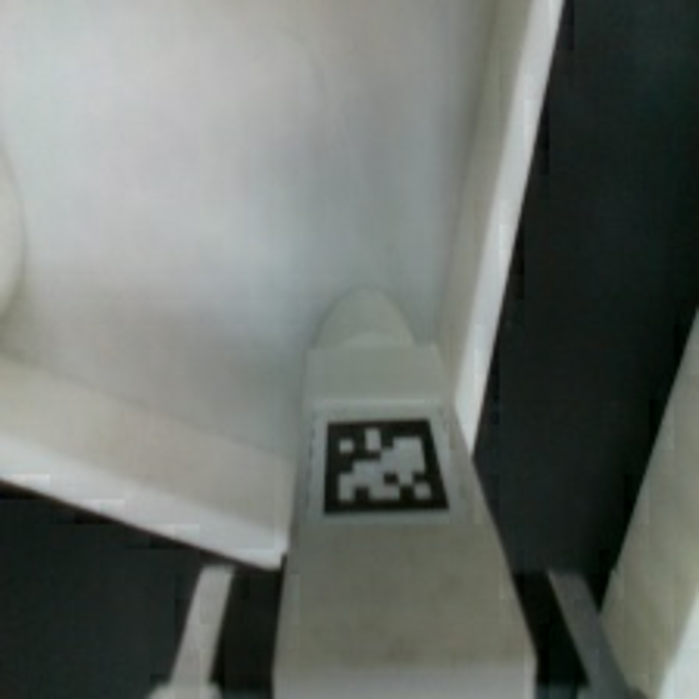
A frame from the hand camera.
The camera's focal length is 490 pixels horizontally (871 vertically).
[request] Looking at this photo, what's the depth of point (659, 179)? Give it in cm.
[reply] 14.4
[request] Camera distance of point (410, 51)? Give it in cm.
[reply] 13.3
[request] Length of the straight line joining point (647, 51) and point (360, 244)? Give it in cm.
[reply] 8.6
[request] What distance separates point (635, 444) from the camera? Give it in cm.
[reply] 15.9
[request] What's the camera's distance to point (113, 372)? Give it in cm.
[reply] 14.5
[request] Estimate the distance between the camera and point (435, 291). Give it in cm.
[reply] 14.5
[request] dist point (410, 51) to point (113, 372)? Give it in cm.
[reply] 9.9
